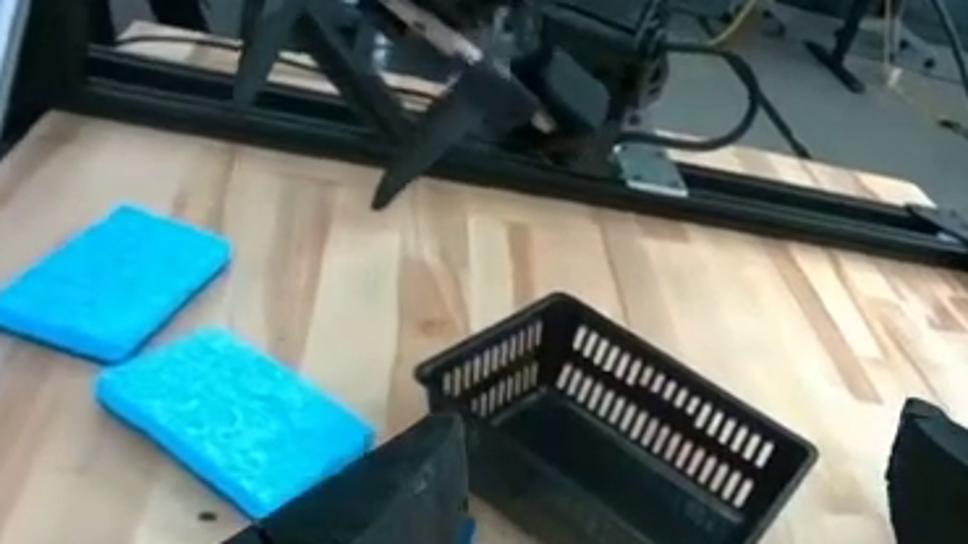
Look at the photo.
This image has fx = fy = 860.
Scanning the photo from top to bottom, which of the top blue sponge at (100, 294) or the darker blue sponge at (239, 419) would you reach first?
the top blue sponge
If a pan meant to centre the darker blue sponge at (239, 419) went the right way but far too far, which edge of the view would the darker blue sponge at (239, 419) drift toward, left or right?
right
